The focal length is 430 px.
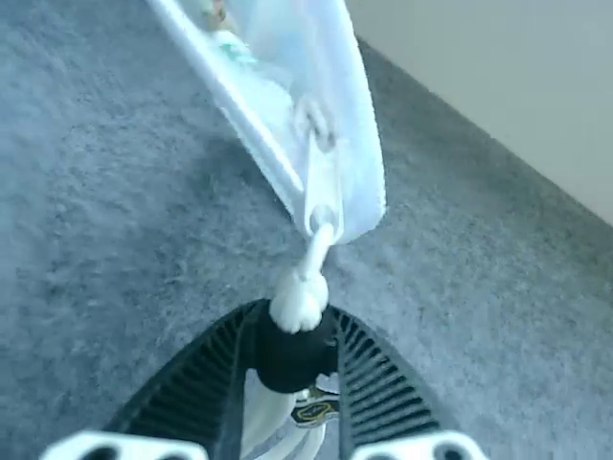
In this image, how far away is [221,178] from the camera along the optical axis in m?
0.294

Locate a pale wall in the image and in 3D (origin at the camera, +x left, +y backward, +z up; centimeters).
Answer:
(498, 86), at (-18.6, -45.4, 15.0)

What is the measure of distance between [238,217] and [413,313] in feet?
0.434

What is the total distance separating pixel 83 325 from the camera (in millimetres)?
204

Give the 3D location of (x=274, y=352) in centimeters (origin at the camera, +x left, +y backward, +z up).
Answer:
(1.2, -11.0, -3.1)

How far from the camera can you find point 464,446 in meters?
0.076

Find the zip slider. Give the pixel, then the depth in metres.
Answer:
[323, 218], 0.119 metres

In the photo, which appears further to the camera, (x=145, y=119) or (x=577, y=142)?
(x=577, y=142)

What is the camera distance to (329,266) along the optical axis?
282 millimetres

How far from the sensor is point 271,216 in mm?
290

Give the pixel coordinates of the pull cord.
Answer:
[308, 278]

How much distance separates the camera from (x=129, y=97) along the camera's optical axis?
309mm

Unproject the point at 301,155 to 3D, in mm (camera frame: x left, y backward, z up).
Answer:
(5, -123, 21)

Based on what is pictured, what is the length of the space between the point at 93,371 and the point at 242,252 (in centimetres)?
10.1

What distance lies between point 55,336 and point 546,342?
32.0 cm

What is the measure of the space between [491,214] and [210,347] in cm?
35.5

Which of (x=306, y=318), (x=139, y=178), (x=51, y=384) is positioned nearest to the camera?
(x=306, y=318)

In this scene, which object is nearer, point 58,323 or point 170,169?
point 58,323

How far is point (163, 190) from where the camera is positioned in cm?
26.9

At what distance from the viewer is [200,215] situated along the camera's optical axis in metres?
0.268
